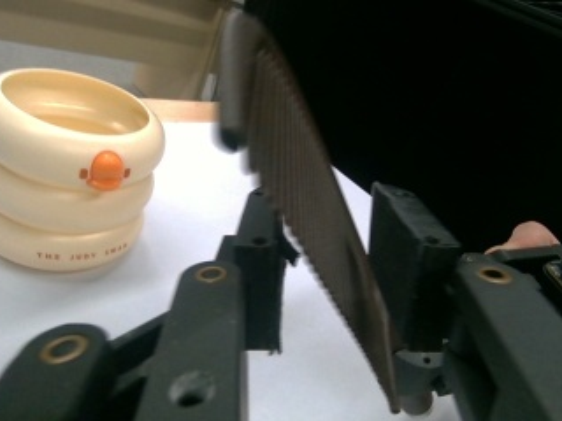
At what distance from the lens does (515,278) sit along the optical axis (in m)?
0.070

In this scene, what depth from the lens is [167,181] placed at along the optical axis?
380 millimetres

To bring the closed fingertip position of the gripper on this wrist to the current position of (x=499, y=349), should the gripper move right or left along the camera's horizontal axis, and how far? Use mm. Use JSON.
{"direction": "right", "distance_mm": 20}

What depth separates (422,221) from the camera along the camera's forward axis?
0.089 metres

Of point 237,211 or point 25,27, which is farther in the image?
point 25,27

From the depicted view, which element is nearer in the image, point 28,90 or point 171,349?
point 171,349

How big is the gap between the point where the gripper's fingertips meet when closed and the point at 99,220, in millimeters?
168

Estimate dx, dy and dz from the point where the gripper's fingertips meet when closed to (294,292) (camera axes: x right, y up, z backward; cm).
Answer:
(-0.1, -6.7, -21.2)

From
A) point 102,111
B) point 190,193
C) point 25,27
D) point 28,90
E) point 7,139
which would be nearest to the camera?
point 7,139

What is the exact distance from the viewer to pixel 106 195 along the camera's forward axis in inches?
8.79

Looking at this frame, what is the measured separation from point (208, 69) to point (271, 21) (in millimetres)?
549

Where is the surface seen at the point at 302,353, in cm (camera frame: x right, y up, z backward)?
(1.6, -10.3, -27.5)

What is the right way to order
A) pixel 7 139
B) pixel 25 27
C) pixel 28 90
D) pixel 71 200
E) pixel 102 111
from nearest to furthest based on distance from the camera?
pixel 7 139
pixel 71 200
pixel 28 90
pixel 102 111
pixel 25 27

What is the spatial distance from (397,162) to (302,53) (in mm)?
527

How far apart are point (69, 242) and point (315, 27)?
1.286 metres

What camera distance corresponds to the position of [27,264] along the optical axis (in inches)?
9.16

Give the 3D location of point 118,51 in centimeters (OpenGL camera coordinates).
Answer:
(-66.2, 64.9, -156.3)

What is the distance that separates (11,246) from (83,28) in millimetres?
1507

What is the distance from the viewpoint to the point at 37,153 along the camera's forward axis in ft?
0.636

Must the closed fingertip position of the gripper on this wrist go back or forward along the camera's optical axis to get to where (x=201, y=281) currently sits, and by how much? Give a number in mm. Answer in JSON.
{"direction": "back", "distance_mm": 39}

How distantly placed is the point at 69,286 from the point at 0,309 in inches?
1.46

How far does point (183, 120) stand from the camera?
0.544 meters

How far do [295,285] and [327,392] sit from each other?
96 mm

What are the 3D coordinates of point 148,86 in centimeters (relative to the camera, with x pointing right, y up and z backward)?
(-70.4, 65.9, -204.0)

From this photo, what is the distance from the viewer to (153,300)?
26.0 cm

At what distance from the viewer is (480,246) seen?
1093 millimetres

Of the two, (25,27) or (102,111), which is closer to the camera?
(102,111)
